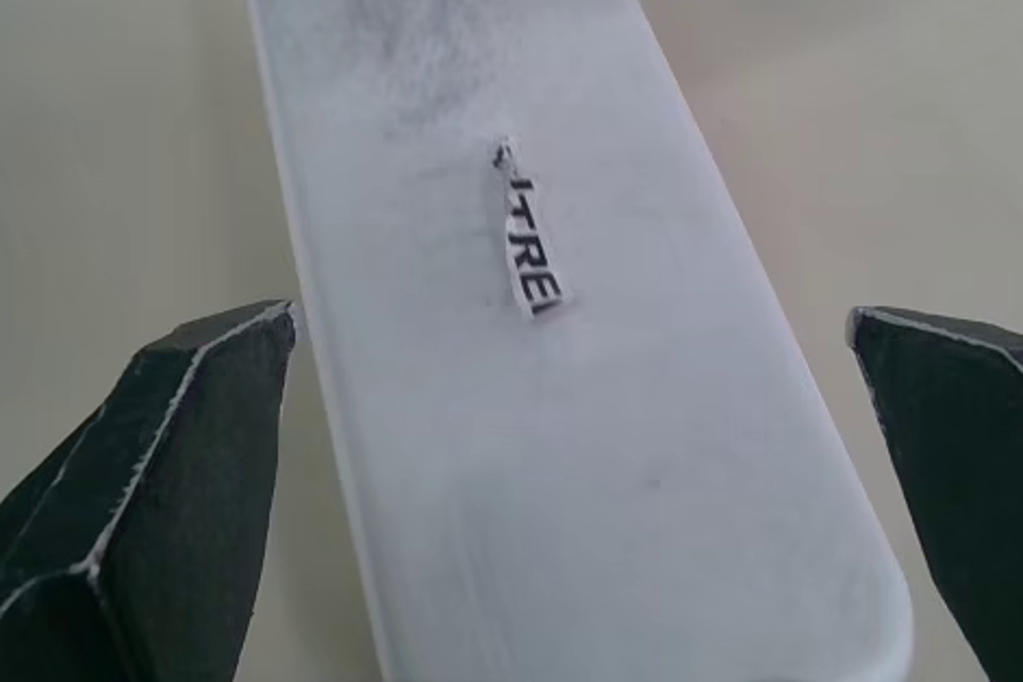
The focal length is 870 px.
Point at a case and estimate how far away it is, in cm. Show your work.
Pixel: (565, 433)
Edge pixels: (320, 375), (766, 277)
Size in the image = sqrt((766 - 320)**2 + (375 - 277)**2) = 457 px
Actual size ~ 9.7 cm
Distance from the camera = focal length * actual size / size in the image = 870 * 9.7 / 457 = 18.5 cm
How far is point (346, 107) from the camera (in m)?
0.209
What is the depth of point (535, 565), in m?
0.162
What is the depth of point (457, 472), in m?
0.169
